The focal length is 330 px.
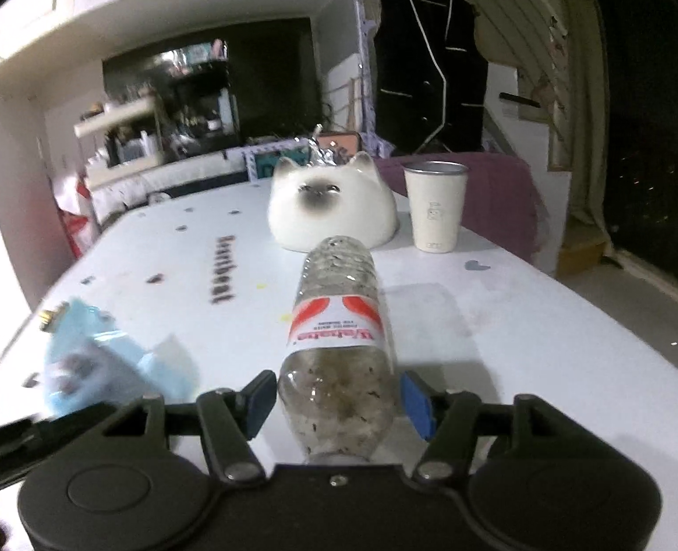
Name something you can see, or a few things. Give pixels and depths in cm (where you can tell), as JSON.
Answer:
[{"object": "word Heartbeat", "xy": [221, 269], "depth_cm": 41.4}, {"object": "cream cup", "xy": [434, 205], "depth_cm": 36.8}, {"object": "clear plastic bottle", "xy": [339, 338]}, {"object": "white cat-shaped ceramic dish", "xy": [332, 209], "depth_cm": 39.3}]

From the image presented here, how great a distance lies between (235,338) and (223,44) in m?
1.127

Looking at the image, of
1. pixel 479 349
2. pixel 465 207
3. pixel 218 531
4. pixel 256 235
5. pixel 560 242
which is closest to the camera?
pixel 218 531

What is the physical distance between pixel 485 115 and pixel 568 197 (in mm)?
778

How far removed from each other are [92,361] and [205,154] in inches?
40.00

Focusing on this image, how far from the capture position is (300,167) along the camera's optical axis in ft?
1.400

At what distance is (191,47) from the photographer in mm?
829

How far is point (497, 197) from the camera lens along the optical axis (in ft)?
3.825

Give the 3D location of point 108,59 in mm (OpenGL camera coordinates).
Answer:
(-1022, 985, -955)

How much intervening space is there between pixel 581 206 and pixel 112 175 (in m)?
2.700

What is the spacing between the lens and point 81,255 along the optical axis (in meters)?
1.114

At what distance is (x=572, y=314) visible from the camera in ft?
0.851

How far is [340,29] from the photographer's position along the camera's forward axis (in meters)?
1.000

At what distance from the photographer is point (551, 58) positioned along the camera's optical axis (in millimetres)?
1087

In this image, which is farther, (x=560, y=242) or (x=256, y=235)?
(x=560, y=242)

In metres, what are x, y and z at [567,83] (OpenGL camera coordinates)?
(1.156, 1.011, -1.170)

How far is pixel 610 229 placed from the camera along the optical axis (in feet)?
5.667

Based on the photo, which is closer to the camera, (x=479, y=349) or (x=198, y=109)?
(x=479, y=349)
